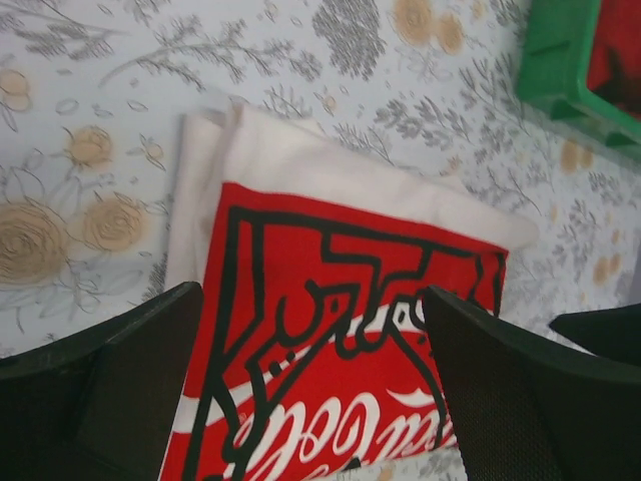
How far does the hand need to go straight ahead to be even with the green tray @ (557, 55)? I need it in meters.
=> approx. 0.245 meters
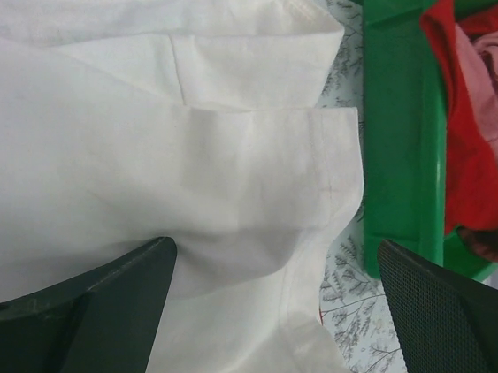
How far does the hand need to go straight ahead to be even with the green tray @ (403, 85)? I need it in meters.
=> approx. 0.119 meters
